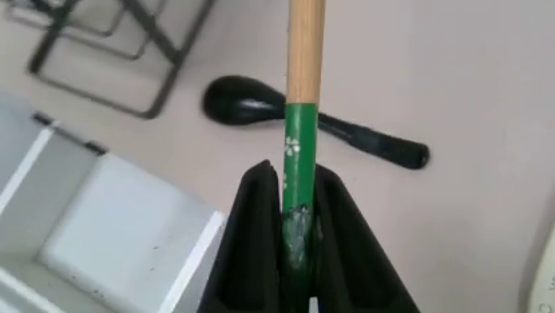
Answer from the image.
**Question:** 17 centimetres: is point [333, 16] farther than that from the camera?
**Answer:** yes

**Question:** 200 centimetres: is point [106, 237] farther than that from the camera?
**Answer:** no

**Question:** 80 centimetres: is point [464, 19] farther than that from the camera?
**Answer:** no

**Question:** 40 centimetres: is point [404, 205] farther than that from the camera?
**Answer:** no

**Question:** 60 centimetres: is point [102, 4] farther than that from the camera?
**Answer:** no

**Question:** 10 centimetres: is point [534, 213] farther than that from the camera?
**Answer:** yes

